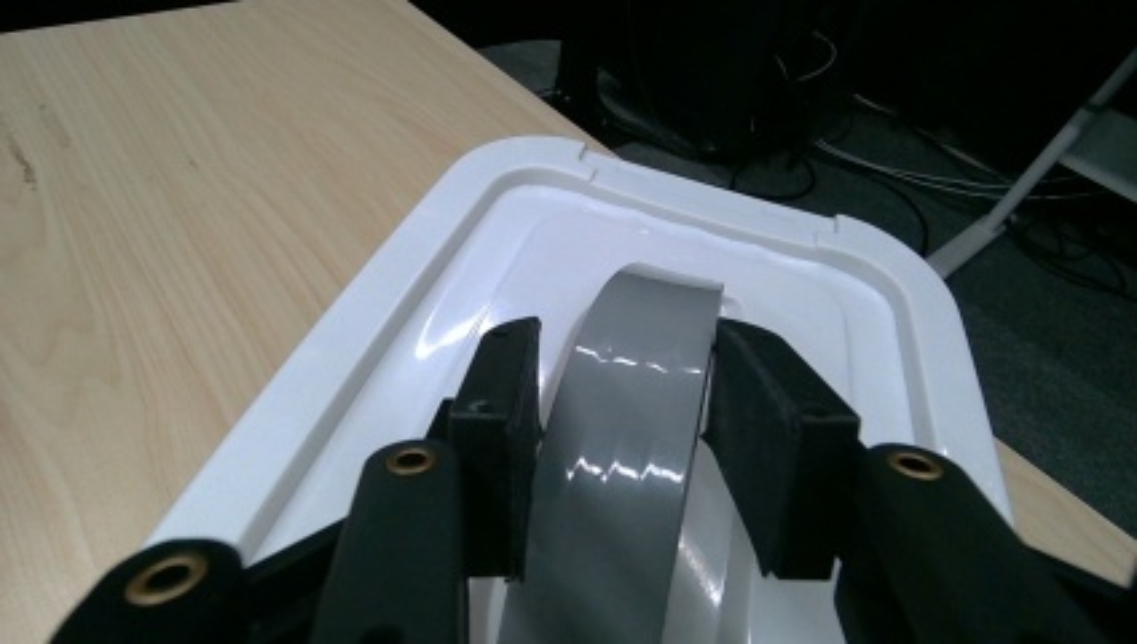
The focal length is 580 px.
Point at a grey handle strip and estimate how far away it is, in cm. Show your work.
Location: (612, 462)
Endpoints: (541, 450), (689, 479)
Size in the image = sqrt((689 - 541)^2 + (479 - 450)^2) = 151 px
Actual size: about 2.3 cm
Distance from the camera = focal length * actual size / size in the image = 580 * 2.3 / 151 = 8.8 cm
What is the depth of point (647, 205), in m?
0.195
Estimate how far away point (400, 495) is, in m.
0.061
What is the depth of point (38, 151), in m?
0.365
